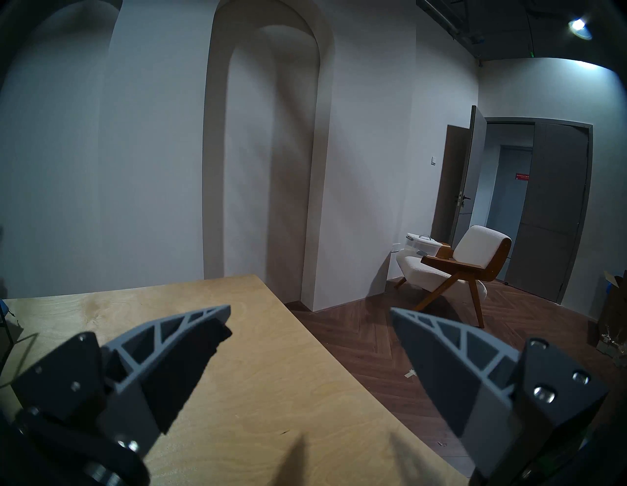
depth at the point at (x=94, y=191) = 108 centimetres
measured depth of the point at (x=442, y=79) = 236 centimetres
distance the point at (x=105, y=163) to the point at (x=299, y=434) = 130 centimetres
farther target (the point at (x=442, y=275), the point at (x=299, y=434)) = the point at (x=442, y=275)
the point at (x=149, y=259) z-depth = 116 centimetres
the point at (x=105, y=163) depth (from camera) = 95 centimetres
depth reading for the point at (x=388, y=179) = 197 centimetres
